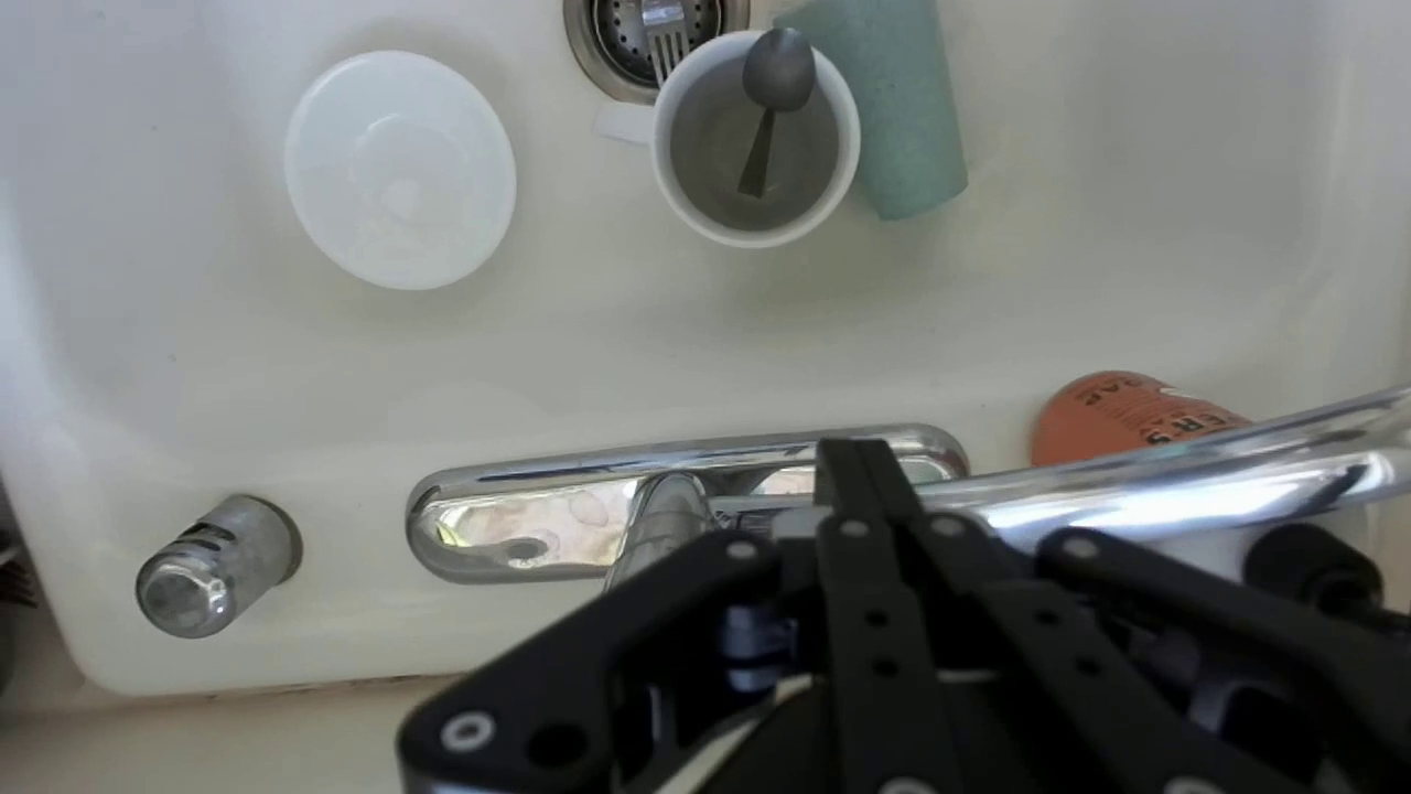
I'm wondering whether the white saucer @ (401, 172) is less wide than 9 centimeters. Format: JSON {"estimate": false}
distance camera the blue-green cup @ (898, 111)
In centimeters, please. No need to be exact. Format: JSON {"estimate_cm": 44}
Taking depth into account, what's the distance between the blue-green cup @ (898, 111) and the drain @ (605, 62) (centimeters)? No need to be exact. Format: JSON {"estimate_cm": 19}
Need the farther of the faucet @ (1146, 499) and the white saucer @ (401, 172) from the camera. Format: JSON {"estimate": "white saucer"}
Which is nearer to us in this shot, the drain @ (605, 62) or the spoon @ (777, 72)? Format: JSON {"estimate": "spoon"}
